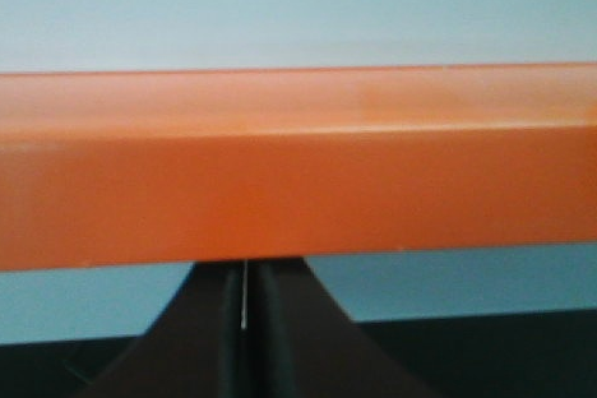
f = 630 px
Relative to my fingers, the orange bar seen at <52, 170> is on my left.
